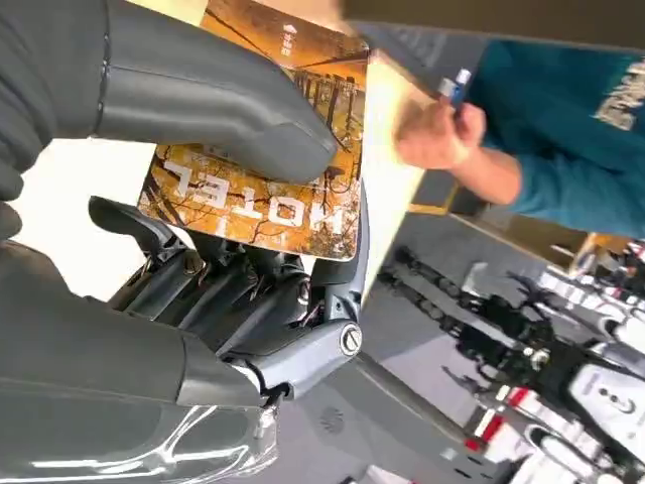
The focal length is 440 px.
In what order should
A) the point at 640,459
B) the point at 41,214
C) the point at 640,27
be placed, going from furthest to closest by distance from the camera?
the point at 640,459, the point at 41,214, the point at 640,27

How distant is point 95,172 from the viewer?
0.895 ft

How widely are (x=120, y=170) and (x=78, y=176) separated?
0.027 meters

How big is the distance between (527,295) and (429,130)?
192.8 cm

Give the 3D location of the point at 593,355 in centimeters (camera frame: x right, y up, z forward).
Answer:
(115.8, -48.6, 185.1)

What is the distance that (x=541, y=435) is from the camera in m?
1.810

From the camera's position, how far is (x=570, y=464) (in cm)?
174.0

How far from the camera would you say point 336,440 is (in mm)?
1439

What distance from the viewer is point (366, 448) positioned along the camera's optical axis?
136.8 cm

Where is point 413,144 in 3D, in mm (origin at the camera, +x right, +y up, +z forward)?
(101, 108, 484)

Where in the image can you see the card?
(241, 207)

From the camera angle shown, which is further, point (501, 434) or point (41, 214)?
point (501, 434)

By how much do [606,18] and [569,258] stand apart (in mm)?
2354

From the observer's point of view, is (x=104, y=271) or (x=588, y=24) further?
(x=104, y=271)

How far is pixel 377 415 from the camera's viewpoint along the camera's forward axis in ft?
4.526

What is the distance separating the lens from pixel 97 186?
0.911 feet

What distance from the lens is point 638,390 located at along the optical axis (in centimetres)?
168.6

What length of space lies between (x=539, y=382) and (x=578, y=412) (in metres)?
0.180
